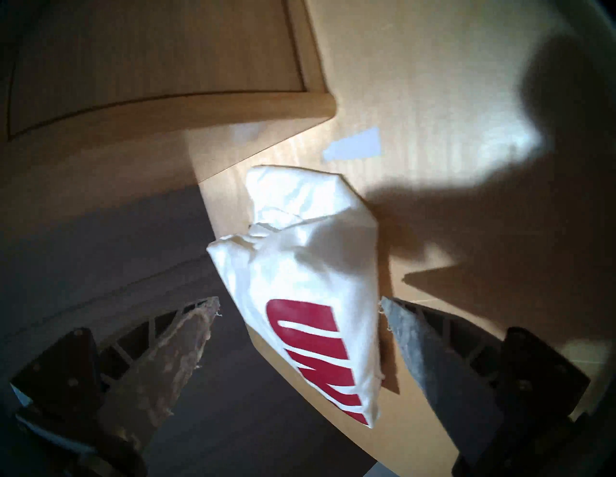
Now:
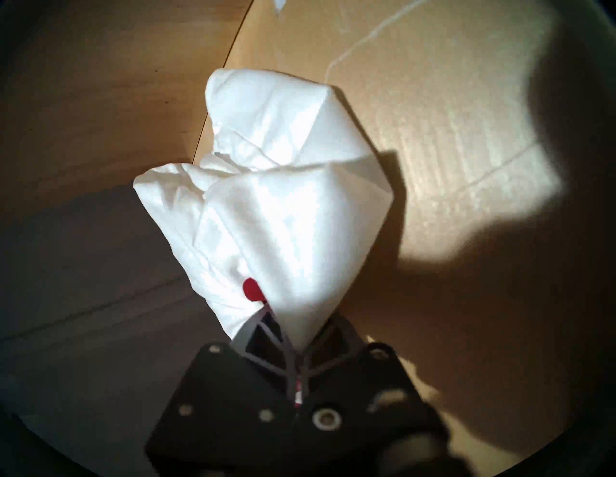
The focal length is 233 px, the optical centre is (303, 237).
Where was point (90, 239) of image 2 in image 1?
[79, 234]
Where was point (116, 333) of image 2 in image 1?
[109, 324]
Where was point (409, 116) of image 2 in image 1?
[398, 269]
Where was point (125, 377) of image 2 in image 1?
hidden
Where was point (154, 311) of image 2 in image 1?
[145, 301]
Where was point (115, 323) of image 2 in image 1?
[108, 315]
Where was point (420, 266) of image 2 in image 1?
moved
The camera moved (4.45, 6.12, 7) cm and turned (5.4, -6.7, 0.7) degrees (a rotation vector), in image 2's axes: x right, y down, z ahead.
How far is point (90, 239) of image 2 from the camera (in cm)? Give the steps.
Match in image 1: (79, 234)
Lens distortion: too large to triangulate
Depth ≈ 71.2 cm
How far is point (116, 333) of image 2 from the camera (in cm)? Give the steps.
Match in image 1: (109, 324)
Lens distortion: too large to triangulate
Depth ≈ 73.2 cm
